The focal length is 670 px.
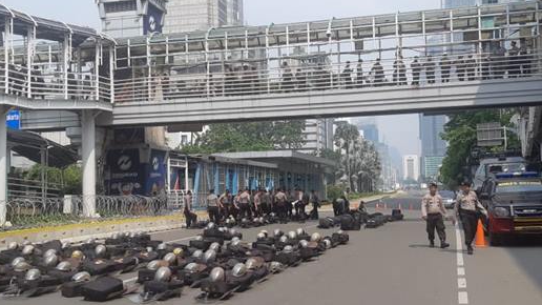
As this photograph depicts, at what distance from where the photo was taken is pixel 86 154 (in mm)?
31693

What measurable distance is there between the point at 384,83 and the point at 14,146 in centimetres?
1684

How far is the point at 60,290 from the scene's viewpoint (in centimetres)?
1083

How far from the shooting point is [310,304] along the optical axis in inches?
373

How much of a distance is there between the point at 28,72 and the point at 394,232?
15333 mm

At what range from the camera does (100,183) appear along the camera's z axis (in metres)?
34.2

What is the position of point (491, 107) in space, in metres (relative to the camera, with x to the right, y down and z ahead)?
(9.43, -1.91, 28.54)

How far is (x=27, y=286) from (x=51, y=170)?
105 feet

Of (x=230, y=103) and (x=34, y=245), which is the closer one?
(x=34, y=245)

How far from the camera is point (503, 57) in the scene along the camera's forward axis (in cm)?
2875

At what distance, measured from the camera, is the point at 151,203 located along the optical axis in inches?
1209

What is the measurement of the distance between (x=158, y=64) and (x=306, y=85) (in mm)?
8150

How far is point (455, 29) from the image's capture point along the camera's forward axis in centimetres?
3028

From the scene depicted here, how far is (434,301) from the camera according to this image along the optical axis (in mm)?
9450

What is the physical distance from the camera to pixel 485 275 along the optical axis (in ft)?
39.3

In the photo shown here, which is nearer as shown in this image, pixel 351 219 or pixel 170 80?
pixel 351 219

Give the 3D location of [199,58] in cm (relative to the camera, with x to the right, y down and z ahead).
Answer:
(-357, -467, 3353)

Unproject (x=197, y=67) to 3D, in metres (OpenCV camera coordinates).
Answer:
(-3.63, -4.20, 33.59)

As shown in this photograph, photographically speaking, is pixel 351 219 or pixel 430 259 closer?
pixel 430 259

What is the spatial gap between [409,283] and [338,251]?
5484mm

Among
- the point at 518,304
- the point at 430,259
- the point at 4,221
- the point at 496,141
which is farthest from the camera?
the point at 496,141

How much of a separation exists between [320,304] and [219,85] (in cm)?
2350

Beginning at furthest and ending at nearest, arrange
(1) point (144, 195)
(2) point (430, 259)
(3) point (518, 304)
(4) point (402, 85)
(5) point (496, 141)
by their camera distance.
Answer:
(5) point (496, 141)
(1) point (144, 195)
(4) point (402, 85)
(2) point (430, 259)
(3) point (518, 304)
